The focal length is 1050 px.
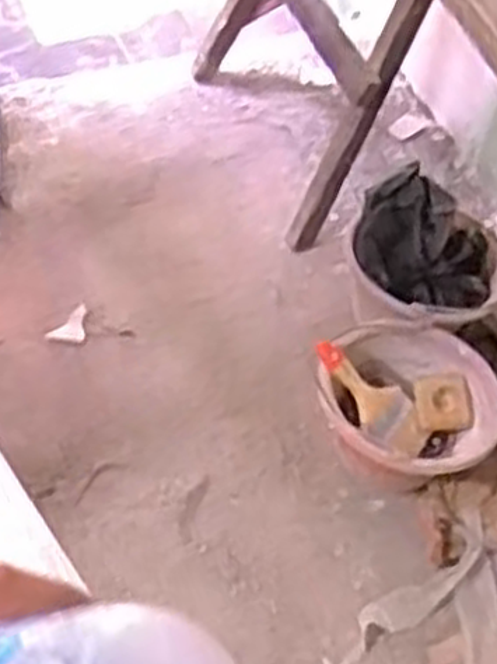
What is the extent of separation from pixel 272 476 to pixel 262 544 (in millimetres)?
108

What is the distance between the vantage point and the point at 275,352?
1736mm

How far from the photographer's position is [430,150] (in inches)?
80.09

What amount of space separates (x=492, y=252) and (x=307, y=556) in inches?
22.12

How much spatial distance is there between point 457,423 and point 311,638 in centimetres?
36.8

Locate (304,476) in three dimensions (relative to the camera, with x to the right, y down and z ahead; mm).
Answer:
(82, 213, 1575)

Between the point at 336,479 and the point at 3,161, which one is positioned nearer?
the point at 336,479

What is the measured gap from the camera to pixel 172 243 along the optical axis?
184.4 centimetres

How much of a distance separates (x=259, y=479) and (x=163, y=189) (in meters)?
0.615

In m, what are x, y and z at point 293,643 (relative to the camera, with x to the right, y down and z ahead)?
(0.060, 0.422, 1.454)

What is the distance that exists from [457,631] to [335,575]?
0.177 m

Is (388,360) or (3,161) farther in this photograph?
(3,161)

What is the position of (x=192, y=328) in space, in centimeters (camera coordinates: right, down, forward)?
(-9.3, -0.6, 174.1)

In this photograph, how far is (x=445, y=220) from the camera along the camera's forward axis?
156.7 cm

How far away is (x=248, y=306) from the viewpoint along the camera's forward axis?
1783 mm

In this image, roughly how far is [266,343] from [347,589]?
0.436 metres

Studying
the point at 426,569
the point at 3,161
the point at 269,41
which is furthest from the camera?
the point at 269,41

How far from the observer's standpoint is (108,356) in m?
1.667

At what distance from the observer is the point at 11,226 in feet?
6.043

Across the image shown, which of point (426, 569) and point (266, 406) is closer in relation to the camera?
point (426, 569)

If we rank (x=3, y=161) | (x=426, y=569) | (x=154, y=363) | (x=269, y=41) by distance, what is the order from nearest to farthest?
1. (x=426, y=569)
2. (x=154, y=363)
3. (x=3, y=161)
4. (x=269, y=41)

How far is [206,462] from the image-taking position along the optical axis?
1.551 m

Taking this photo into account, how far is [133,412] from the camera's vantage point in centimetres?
160.7
